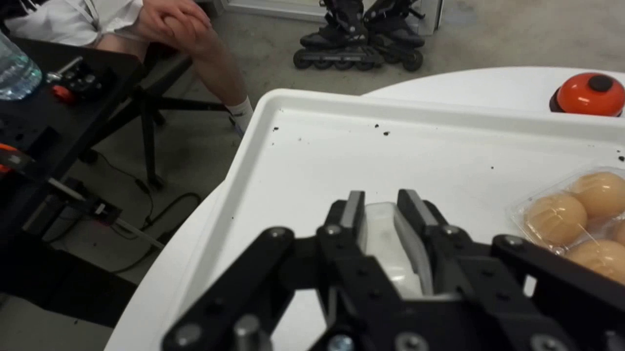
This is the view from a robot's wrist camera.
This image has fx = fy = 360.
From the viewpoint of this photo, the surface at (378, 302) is 3.3 inches away.
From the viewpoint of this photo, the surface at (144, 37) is 34.7 inches away.
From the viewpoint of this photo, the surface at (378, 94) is 19.6 inches away.
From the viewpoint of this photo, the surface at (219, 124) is 62.2 inches away.
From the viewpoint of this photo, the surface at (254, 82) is 67.2 inches away.
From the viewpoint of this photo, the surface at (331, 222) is 5.4 inches away.
